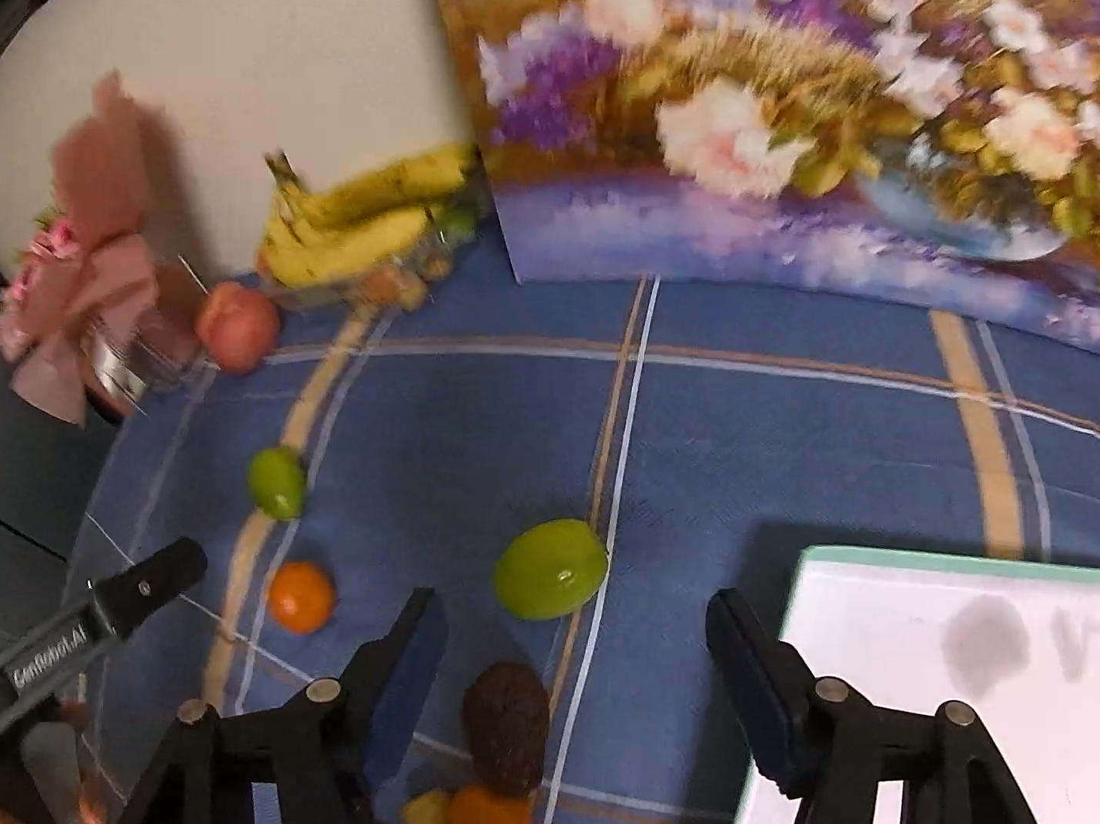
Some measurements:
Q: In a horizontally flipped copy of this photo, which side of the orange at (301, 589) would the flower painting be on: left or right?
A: left
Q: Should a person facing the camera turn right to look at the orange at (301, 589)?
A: yes
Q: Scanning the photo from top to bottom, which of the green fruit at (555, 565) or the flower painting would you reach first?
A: the flower painting
